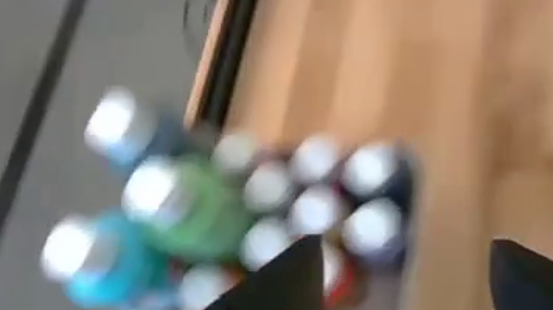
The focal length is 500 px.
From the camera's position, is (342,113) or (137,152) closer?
(137,152)

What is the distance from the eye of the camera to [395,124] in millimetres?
409

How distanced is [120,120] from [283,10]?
0.818ft

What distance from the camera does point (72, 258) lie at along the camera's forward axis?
26.6cm

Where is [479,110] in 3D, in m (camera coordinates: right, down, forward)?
(0.164, -0.036, 0.389)

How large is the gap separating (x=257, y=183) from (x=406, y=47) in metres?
0.20

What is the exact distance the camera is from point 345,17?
1.510 ft

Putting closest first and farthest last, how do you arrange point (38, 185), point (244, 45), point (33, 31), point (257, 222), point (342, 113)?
1. point (257, 222)
2. point (342, 113)
3. point (244, 45)
4. point (38, 185)
5. point (33, 31)

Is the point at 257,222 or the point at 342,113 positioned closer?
the point at 257,222

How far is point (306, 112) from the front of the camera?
44.1 cm

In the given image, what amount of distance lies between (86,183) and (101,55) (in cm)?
43.0

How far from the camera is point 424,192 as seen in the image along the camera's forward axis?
382 millimetres

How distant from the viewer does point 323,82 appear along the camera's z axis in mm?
445

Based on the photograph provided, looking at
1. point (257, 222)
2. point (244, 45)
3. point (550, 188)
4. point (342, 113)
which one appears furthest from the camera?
point (244, 45)

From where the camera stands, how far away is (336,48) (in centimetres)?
45.3

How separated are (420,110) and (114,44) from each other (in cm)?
148.9

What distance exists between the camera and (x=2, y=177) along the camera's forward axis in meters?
1.68

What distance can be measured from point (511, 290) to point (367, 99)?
1.145ft

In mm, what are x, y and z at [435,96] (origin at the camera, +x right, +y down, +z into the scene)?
(132, -49, 405)

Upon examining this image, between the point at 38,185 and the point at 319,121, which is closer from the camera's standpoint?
the point at 319,121

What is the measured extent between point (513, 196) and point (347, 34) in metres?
0.20

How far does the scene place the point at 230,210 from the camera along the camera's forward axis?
295 millimetres

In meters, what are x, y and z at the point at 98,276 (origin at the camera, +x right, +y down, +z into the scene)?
(-0.091, 0.064, 0.279)
